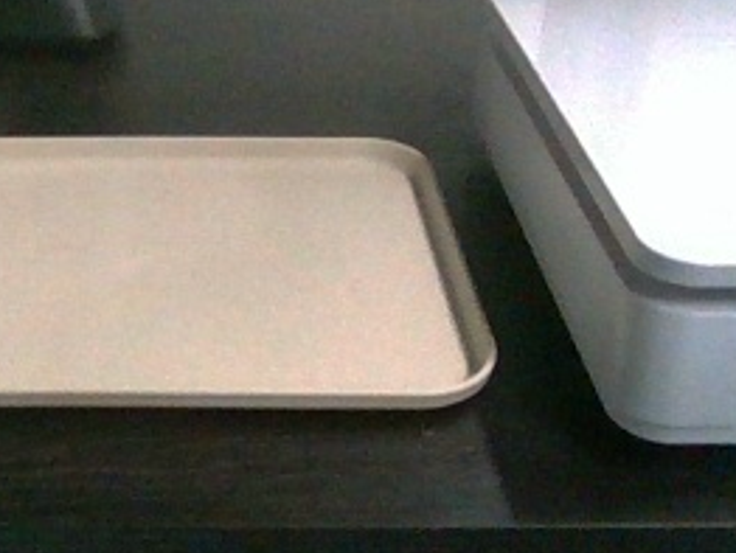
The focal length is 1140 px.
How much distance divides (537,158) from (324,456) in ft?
0.564

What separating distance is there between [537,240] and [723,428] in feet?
0.429

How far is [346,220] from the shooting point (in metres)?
0.559

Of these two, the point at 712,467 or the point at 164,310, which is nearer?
the point at 712,467

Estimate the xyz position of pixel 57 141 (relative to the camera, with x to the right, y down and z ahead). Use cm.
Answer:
(-17.0, -7.4, 60.0)

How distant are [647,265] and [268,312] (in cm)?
17.0

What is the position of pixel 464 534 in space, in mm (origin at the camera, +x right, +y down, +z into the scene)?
(32, 87, 394)

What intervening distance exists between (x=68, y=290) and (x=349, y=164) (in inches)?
7.09

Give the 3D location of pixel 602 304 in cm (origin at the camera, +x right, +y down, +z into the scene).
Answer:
(8.3, 0.9, 42.1)

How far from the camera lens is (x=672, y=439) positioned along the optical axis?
0.407m

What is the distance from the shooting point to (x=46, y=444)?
41.1cm

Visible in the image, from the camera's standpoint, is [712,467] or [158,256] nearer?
[712,467]

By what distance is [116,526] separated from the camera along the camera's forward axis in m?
0.381

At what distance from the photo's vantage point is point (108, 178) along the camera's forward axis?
1.925 feet

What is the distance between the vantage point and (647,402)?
0.404 metres

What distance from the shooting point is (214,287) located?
1.646ft

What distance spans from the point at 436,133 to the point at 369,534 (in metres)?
0.312

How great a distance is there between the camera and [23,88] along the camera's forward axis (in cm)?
67.9

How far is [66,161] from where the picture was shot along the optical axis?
1.965 feet

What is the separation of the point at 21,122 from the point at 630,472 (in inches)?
15.85
